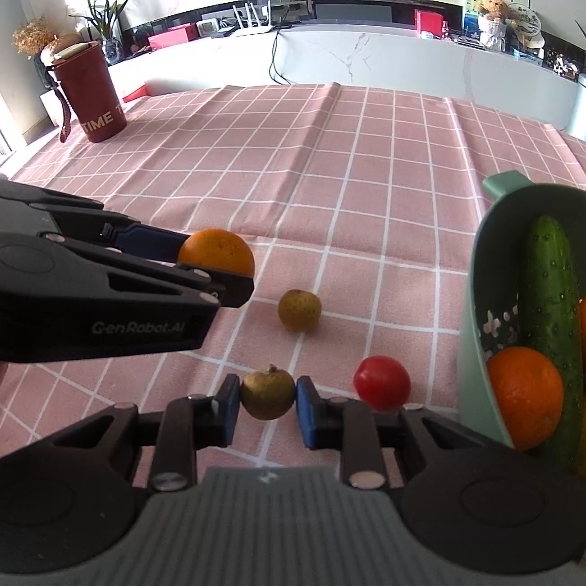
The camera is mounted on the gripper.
Prompt: To bring the glossy red tomato at (382, 383) horizontally closer to the dark green cucumber, is moving it rightward in the image the wrong way?
Response: no

Prompt: Which way, right or left, should the view swing so the shot moves off the glossy red tomato at (382, 383) and onto the dark green cucumber?
Response: right

